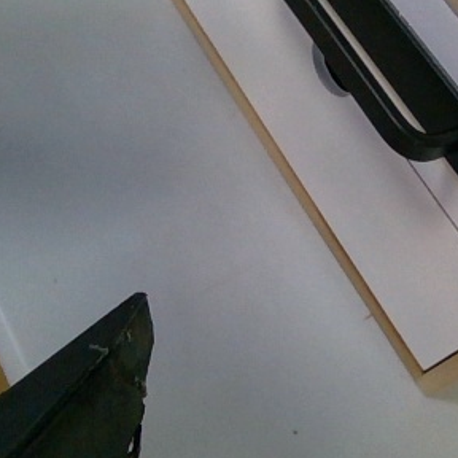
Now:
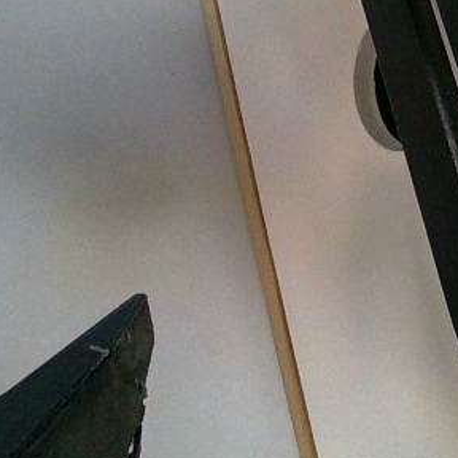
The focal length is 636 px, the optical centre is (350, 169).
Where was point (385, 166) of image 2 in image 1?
[344, 104]
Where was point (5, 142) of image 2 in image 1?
[137, 177]
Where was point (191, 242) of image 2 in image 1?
[258, 202]
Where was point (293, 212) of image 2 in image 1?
[310, 160]
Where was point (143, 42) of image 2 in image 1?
[189, 100]
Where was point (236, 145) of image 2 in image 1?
[264, 141]
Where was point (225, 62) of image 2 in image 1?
[240, 95]
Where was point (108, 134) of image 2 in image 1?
[190, 157]
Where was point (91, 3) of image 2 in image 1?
[151, 88]
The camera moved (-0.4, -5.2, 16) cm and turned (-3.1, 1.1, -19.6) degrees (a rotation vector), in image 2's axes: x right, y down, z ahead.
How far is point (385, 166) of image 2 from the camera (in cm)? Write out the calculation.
Same point in image 1: (344, 104)
Lens distortion: small
Without the rotation = (344, 104) rotated by (3.1, -1.1, 19.6) degrees = (360, 69)
Parallax in y = 69 − 166 = -97 px
Pixels from centre = 69 − 169 = -100 px
Depth = (focal length × move down − pixels from centre × move ahead) ÷ parallax = (636 × (-5.2) − (-100) × 16) ÷ (-97) = (-3307.2 − (-1600)) ÷ (-97) = -1707.2 ÷ (-97) = 17.6 cm
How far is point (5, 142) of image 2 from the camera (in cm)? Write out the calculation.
Same point in image 1: (137, 177)
Lens distortion: small
Without the rotation = (137, 177) rotated by (3.1, -1.1, 19.6) degrees = (138, 68)
Parallax in x = 138 − 5 = 133 px
Pixels from centre = 138 − 350 = -212 px
Depth = (focal length × move right − pixels from centre × move ahead) ÷ parallax = (636 × (-0.4) − (-212) × 16) ÷ 133 = (-254.4 − (-3392)) ÷ 133 = 3137.6 ÷ 133 = 23.6 cm
